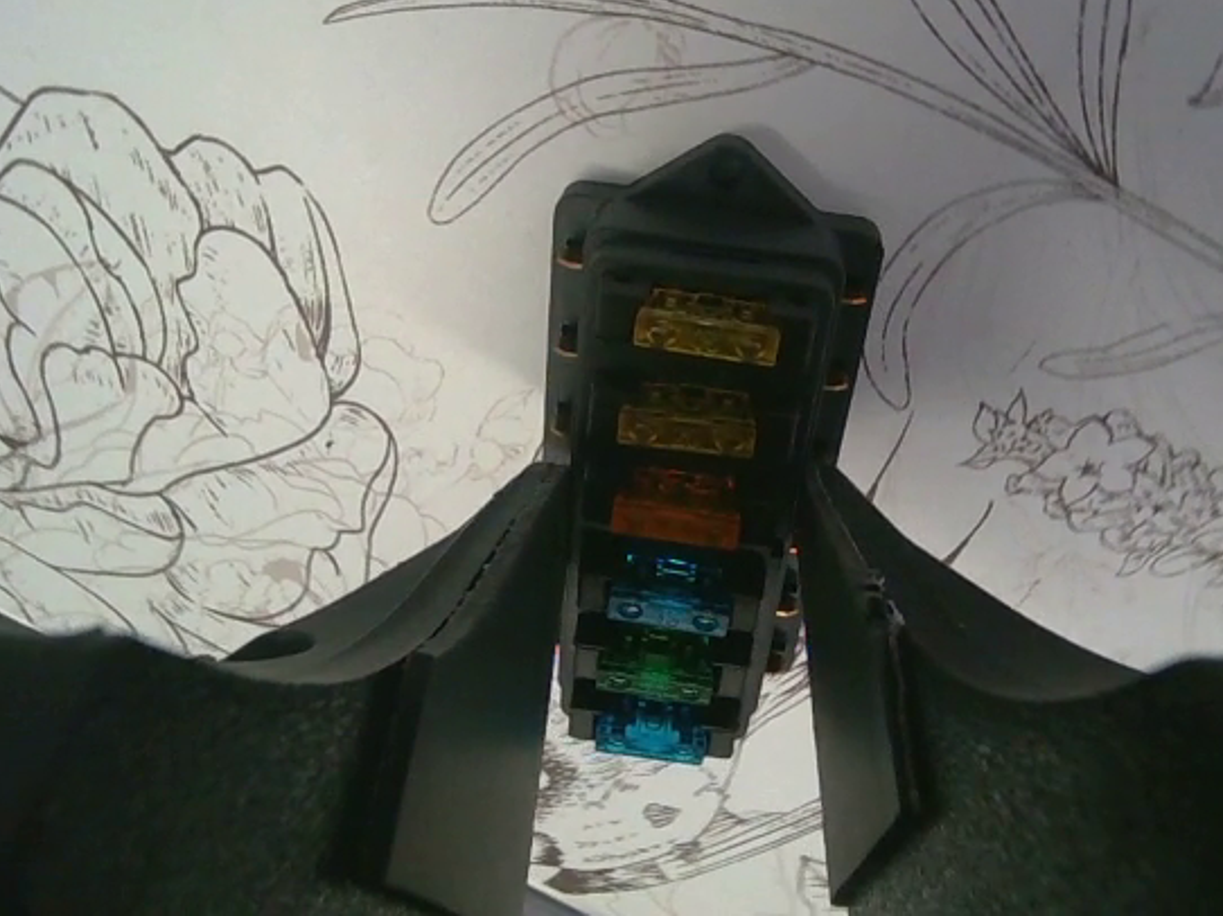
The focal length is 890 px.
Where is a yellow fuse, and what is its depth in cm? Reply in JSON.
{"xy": [693, 323], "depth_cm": 12.5}
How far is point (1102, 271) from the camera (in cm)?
14.8
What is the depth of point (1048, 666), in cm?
7.1
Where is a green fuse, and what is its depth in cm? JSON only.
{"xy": [657, 666], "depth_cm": 14.7}
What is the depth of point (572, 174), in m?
0.145
